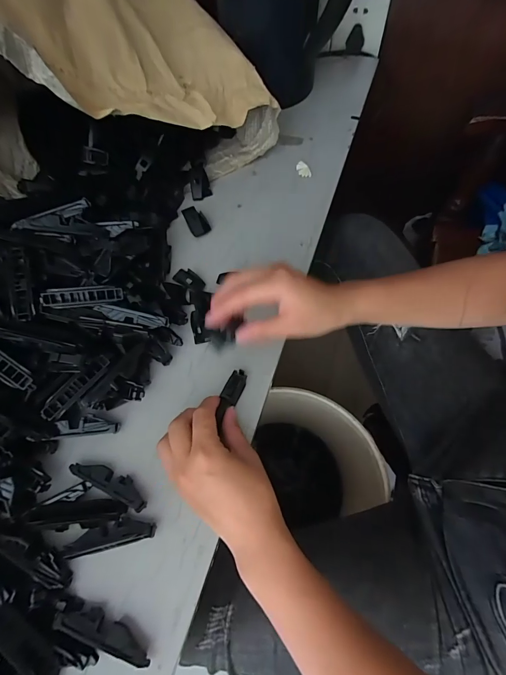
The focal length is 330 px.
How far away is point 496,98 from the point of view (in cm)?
60.1

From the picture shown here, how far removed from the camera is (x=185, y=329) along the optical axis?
14.76 inches

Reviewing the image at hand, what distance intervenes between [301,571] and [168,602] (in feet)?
0.407

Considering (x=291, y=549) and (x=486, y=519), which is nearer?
(x=291, y=549)

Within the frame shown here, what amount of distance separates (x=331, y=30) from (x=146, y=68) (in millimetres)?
255

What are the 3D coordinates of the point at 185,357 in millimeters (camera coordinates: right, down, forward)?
(-73, 22, 363)

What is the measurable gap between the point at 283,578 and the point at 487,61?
811mm

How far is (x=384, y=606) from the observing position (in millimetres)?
354

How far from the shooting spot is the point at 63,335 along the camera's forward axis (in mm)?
317

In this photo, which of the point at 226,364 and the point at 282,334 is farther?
the point at 226,364

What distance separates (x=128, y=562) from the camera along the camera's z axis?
0.294 m

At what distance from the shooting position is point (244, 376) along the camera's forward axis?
346 millimetres

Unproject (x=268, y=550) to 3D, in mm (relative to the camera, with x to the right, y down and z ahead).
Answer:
(12, 160, 250)

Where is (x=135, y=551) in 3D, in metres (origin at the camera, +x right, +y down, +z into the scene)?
(-0.104, 0.191, 0.296)

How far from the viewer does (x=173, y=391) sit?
34.4 centimetres

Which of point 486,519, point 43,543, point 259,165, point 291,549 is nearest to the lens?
point 291,549

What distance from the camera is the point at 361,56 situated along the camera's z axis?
0.580 meters

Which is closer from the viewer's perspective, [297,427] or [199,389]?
[199,389]

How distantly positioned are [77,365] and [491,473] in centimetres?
41.9

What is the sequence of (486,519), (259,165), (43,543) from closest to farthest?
(43,543) → (486,519) → (259,165)

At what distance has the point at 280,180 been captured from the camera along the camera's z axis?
46.9cm

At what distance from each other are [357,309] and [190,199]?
0.932 ft

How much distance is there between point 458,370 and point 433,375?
31 millimetres
